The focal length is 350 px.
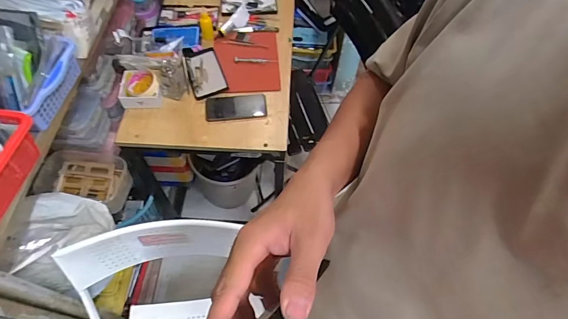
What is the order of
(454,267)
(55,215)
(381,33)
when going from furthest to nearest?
(381,33) > (55,215) > (454,267)

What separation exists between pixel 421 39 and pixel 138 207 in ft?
3.977

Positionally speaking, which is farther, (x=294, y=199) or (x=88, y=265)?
(x=88, y=265)

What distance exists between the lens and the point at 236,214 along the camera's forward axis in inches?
60.88

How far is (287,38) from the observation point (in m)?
1.111

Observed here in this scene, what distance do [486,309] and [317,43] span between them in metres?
1.418

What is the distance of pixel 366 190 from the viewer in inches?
13.26

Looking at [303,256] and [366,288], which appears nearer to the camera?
[303,256]

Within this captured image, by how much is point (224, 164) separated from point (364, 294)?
101.0 centimetres

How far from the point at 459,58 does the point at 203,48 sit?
0.911 metres

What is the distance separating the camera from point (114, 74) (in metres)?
1.018

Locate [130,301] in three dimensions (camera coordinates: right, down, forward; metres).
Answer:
(-0.526, 0.485, 1.214)

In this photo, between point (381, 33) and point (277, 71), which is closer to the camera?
point (277, 71)

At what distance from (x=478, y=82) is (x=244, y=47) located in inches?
35.83

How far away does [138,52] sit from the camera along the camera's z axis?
0.999 meters

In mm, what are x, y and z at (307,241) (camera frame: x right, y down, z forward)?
(18, 63, 272)

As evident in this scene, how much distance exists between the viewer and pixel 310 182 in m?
0.317

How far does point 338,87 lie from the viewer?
67.25 inches

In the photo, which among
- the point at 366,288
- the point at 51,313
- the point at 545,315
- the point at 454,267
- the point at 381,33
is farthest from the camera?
the point at 381,33

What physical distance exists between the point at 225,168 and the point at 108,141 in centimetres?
41.3

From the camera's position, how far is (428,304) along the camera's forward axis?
0.917 feet

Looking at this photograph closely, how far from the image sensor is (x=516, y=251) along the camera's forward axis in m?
0.221

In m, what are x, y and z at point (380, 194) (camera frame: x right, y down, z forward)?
(0.086, 0.031, 0.317)
